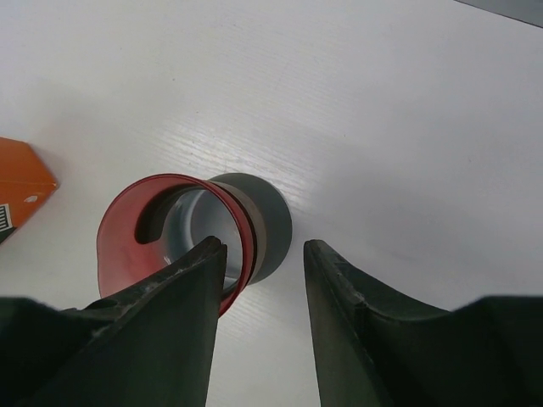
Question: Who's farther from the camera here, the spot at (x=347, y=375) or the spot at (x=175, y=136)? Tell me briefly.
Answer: The spot at (x=175, y=136), by depth.

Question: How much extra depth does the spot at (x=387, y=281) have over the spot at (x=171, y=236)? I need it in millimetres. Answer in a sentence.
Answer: The gap is 35 mm.

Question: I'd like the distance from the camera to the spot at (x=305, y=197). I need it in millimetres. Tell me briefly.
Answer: 269 mm, roughly.

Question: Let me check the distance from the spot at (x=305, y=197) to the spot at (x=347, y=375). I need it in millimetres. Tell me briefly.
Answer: Around 203 mm, point to point.

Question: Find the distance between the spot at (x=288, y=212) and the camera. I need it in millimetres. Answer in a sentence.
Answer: The depth is 270 mm.

